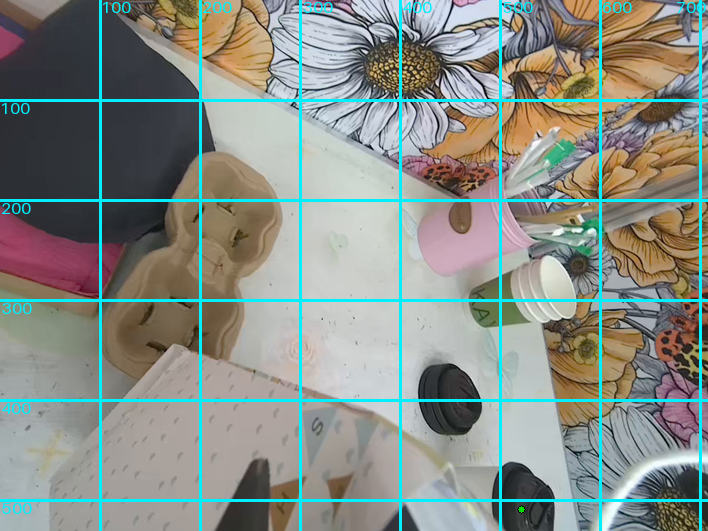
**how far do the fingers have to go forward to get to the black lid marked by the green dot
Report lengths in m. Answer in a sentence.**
I'd say 0.182 meters.

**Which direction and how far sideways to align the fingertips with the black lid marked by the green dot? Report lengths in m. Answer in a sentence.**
My estimate is 0.219 meters right.

